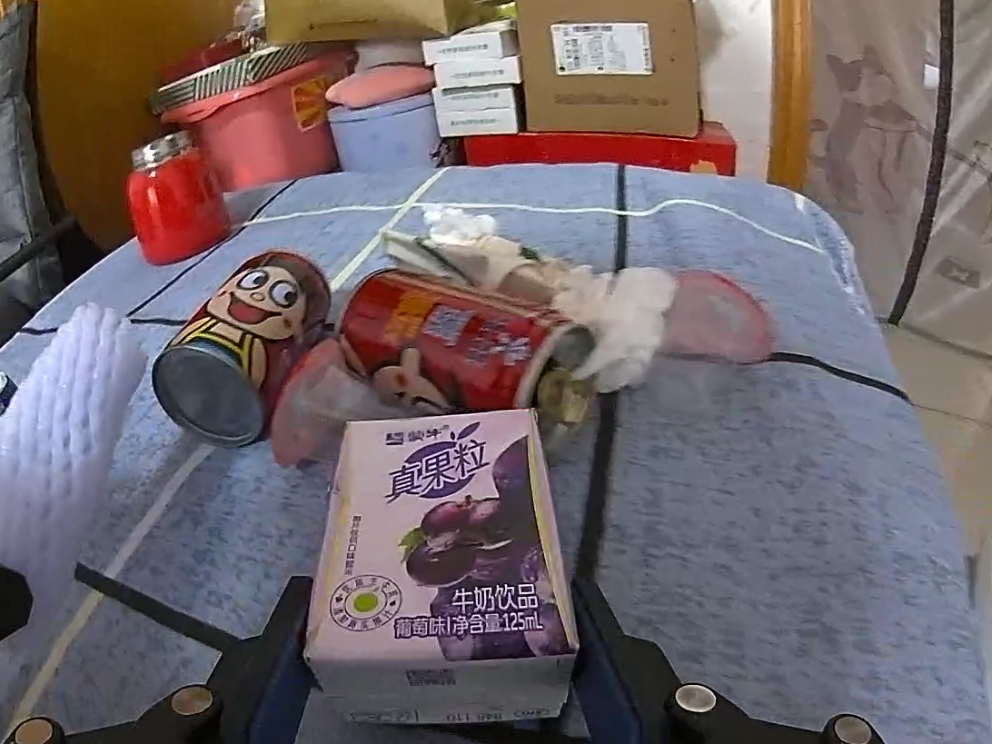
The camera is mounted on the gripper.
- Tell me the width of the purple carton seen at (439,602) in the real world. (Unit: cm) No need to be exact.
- 5 cm.
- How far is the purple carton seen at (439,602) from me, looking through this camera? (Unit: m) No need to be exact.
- 0.10 m.
